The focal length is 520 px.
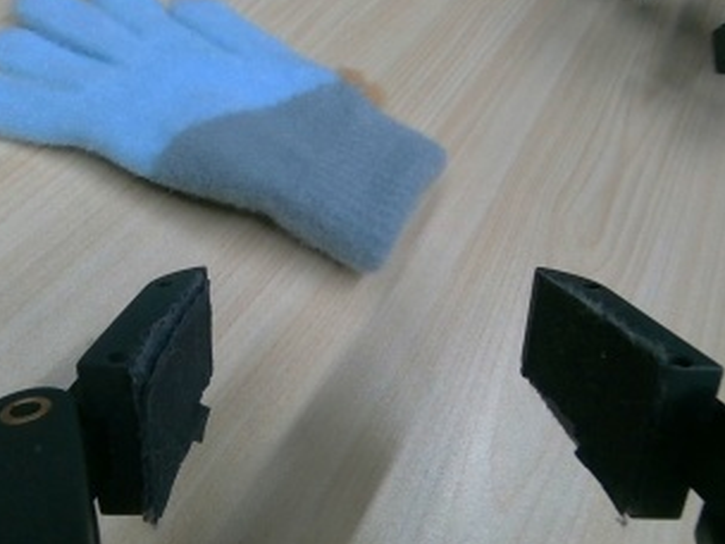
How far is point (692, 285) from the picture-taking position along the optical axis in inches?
7.50

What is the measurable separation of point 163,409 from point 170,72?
11.4 centimetres

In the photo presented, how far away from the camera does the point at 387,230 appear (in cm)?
13.8

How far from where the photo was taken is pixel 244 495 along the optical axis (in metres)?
0.112

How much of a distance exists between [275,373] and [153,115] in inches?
3.06

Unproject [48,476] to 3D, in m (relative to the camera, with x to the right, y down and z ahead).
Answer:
(-0.033, 0.021, 0.052)

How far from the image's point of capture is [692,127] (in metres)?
0.241

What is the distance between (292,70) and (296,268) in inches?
2.60

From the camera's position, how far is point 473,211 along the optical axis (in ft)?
0.572

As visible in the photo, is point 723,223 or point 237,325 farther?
point 723,223

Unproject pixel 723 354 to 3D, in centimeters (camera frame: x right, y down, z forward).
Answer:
(11.9, 2.7, 17.9)

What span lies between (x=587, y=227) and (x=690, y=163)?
0.077 m

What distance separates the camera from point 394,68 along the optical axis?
0.197 m

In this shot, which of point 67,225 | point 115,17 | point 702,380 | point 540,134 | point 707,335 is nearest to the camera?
point 702,380

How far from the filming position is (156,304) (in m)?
0.079

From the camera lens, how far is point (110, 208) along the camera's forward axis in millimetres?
133

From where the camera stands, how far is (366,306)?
0.144 m

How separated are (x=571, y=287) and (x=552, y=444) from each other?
6.9 cm

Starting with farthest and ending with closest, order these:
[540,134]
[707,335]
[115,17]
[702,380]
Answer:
[540,134] → [707,335] → [115,17] → [702,380]

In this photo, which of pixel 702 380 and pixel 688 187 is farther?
pixel 688 187

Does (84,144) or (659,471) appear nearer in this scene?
(659,471)

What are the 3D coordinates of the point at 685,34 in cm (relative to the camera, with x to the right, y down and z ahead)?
(16.8, -12.4, 28.0)

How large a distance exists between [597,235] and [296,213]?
0.113m
